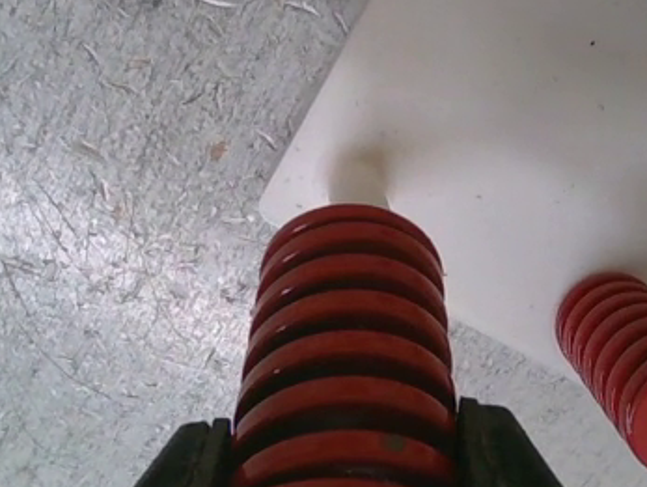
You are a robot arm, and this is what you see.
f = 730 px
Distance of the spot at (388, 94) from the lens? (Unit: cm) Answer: The depth is 18.1 centimetres.
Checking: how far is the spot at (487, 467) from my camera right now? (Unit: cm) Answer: It's about 7.4 centimetres away.
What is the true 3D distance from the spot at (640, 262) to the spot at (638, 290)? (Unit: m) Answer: I'd say 0.014 metres.
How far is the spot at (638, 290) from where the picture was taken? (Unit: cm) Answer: Close to 18.6 centimetres.
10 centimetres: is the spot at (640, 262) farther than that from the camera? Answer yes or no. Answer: Yes
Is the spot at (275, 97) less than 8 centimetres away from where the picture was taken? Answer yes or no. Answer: No
